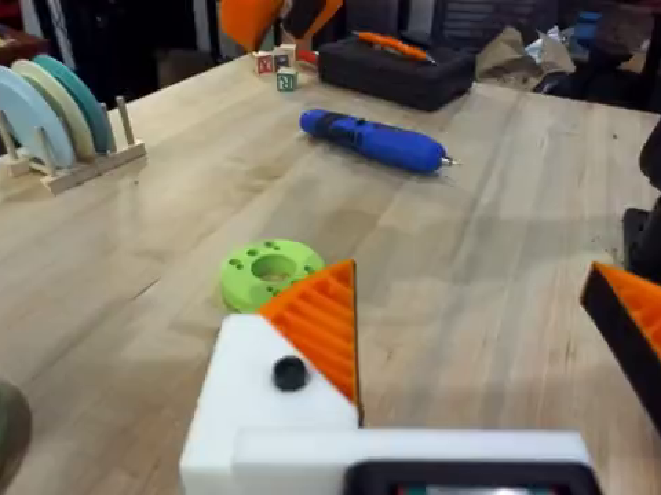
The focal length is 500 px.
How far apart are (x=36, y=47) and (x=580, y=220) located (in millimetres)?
1514

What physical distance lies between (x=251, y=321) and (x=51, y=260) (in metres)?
0.374

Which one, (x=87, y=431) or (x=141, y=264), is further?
(x=141, y=264)

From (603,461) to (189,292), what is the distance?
0.328 m

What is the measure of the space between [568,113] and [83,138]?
0.713 m

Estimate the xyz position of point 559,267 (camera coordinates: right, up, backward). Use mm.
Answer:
(218, -19, -467)

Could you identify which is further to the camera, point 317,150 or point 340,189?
point 317,150

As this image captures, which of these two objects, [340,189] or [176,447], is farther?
[340,189]

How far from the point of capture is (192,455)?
0.448ft

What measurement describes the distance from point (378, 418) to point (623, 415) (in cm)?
16.9

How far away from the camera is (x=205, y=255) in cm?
46.9

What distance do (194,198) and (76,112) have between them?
0.478 feet

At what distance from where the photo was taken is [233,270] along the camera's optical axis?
0.417 meters

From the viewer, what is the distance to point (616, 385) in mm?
354

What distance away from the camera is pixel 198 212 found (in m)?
0.529

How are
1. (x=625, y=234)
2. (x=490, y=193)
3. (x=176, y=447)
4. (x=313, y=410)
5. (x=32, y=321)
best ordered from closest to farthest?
(x=313, y=410)
(x=176, y=447)
(x=32, y=321)
(x=625, y=234)
(x=490, y=193)

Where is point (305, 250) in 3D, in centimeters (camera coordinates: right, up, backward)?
(-2.2, -0.3, -44.4)

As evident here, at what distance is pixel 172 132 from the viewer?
27.24 inches

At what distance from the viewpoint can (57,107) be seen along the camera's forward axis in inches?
20.65

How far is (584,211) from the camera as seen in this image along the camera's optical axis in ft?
1.822

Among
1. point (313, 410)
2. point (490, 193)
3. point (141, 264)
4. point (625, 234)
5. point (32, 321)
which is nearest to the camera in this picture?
point (313, 410)

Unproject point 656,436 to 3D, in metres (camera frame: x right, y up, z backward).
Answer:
(0.215, -0.125, -0.319)

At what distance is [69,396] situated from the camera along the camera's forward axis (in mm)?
339
